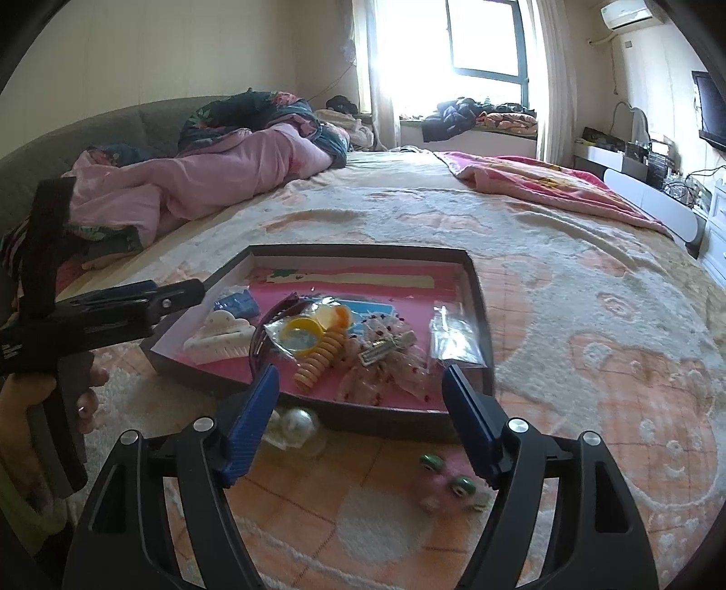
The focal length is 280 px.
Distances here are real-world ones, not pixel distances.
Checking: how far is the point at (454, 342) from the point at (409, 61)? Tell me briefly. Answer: About 339.8 centimetres.
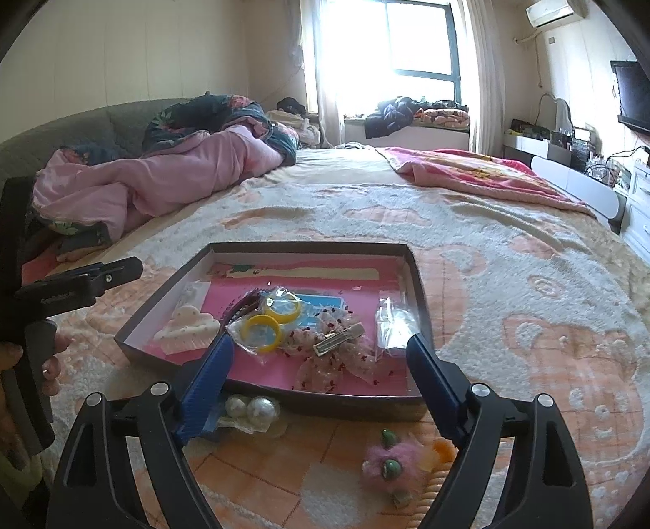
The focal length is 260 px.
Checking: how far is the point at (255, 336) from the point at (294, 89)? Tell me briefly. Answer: About 289.3 centimetres.
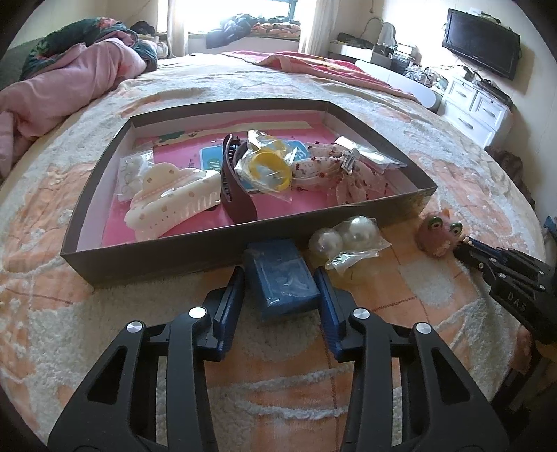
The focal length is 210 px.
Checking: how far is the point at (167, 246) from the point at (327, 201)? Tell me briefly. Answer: About 12.6 centimetres.
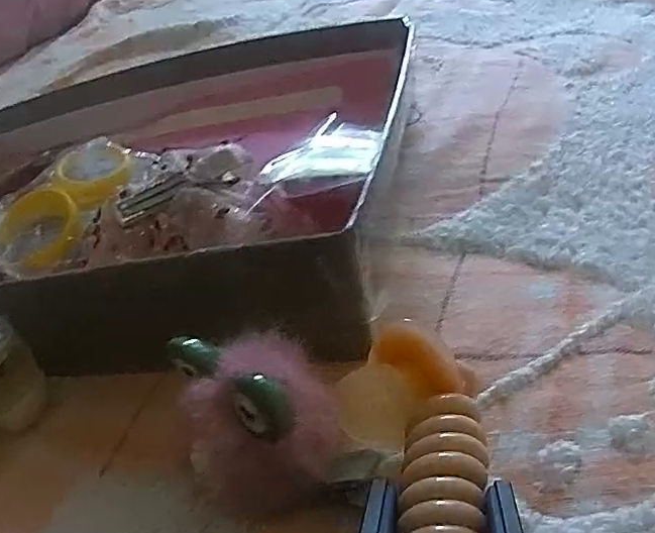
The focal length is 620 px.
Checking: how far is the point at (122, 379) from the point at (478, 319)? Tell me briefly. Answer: About 10.9 centimetres.
